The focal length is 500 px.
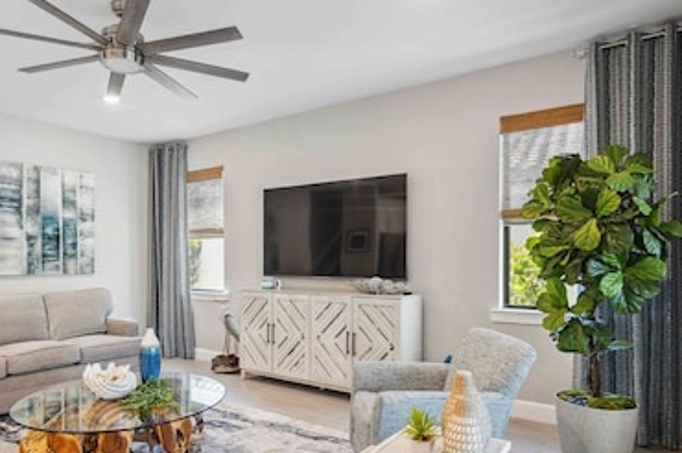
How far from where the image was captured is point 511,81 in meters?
3.97

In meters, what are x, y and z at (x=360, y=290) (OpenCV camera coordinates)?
(0.15, 0.57, 4.42)

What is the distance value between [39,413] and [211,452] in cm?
103

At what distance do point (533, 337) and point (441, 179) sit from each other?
1420 millimetres

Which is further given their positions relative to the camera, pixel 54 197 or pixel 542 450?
pixel 54 197

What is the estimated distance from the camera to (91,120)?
501cm

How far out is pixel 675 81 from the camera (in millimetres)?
3284

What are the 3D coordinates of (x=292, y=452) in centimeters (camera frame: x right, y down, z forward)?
(-32, 142, 305)

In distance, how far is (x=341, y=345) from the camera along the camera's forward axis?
4.24 metres

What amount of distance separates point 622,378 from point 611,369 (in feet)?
0.26

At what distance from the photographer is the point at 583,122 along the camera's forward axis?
3621mm

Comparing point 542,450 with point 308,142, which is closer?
point 542,450

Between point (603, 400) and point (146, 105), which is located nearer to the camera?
point (603, 400)

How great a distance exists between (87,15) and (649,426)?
424cm

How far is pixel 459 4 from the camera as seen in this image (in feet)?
9.92

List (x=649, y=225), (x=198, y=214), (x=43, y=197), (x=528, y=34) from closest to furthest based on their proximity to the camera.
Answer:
1. (x=649, y=225)
2. (x=528, y=34)
3. (x=43, y=197)
4. (x=198, y=214)

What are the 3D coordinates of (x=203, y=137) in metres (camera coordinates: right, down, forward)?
(-1.62, -1.03, 5.78)

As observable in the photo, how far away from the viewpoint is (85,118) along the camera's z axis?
194 inches

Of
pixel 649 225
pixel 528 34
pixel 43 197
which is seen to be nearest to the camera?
pixel 649 225

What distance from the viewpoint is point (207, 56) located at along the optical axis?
356 cm

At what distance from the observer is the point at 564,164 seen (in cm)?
309

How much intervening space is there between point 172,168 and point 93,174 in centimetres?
88

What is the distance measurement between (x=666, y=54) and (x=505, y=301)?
74.2 inches
